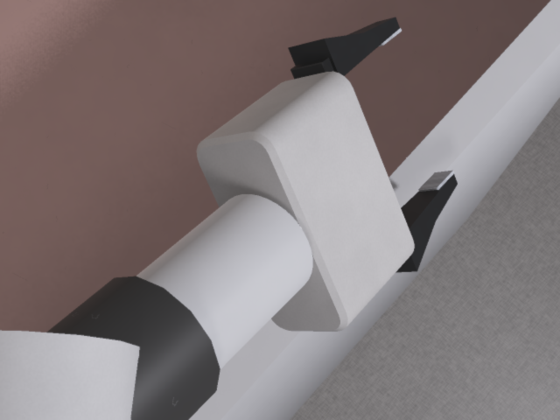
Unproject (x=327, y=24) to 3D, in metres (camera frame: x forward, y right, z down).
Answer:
(0.894, 0.043, -0.167)

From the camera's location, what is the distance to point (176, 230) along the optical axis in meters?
0.848

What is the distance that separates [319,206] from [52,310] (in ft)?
1.596

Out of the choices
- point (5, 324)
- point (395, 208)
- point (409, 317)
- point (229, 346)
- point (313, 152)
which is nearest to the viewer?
point (229, 346)

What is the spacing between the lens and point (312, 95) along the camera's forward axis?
408 millimetres

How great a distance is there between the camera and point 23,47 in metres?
0.890

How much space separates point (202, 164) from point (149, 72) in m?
0.494

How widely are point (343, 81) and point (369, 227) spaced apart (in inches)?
2.48

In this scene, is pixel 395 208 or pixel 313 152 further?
pixel 395 208

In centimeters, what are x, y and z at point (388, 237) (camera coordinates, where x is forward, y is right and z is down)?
(43.3, 4.8, 1.2)

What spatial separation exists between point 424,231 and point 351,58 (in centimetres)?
9.3

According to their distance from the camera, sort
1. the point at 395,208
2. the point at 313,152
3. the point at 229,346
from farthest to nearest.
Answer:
the point at 395,208 > the point at 313,152 > the point at 229,346

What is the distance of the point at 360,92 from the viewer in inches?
34.58

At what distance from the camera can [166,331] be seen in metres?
0.332

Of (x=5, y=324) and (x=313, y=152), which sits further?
(x=5, y=324)

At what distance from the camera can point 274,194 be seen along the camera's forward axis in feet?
1.290

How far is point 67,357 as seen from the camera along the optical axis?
0.960ft

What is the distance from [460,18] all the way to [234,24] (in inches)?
8.05

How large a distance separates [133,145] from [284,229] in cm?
50.4

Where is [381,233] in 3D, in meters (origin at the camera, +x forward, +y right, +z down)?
(0.429, 0.044, 0.010)

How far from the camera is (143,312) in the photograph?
0.333m

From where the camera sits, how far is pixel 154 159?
0.864 meters

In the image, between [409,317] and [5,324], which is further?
[409,317]
